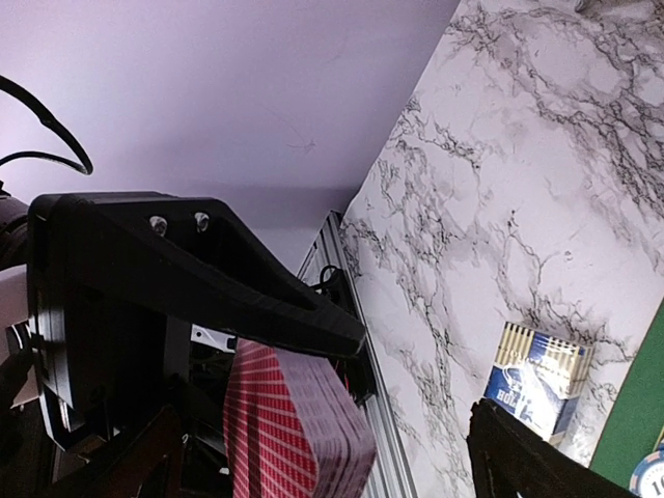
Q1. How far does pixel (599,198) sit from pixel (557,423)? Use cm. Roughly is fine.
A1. 14 centimetres

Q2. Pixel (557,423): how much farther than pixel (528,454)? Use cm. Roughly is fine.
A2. 10 centimetres

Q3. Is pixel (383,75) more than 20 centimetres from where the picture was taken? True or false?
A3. True

